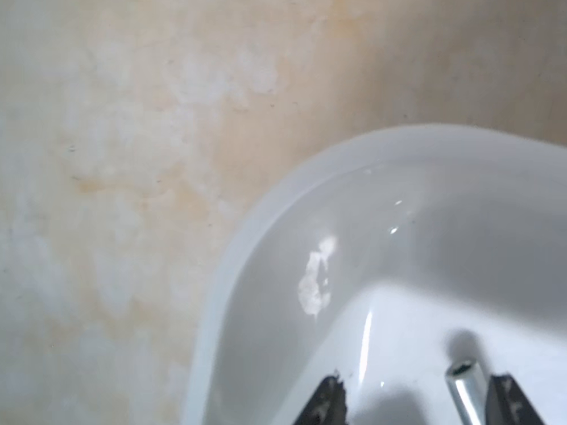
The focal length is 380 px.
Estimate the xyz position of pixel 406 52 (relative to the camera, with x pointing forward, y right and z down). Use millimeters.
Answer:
(118, 40, -49)

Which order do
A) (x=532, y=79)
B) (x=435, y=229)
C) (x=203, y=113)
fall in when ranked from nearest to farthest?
1. (x=532, y=79)
2. (x=435, y=229)
3. (x=203, y=113)

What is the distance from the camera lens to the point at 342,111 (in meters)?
0.13

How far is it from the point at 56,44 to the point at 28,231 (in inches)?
3.31

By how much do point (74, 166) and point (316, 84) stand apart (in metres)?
0.13

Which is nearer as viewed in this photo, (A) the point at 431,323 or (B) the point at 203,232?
(A) the point at 431,323

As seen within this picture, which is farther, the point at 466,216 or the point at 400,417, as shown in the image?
the point at 400,417

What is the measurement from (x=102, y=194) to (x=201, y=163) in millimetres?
56

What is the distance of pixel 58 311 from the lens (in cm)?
22.6

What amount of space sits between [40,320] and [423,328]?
0.19 m

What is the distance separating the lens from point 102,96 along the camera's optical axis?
7.67 inches

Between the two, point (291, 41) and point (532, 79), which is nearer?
point (532, 79)

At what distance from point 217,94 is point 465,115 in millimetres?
97

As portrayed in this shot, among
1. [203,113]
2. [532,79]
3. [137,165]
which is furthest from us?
[137,165]

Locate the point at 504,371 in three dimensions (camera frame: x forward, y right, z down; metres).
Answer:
(0.110, 0.069, 0.048)

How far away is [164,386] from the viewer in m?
0.20

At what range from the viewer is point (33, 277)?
0.23m

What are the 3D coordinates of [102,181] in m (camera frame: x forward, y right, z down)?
(0.201, -0.075, -0.014)

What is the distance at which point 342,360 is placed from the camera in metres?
0.15

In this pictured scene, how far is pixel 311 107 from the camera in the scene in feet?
0.46

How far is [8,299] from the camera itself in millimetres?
244

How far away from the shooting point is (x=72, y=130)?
0.679ft

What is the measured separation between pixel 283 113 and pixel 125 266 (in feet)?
0.33
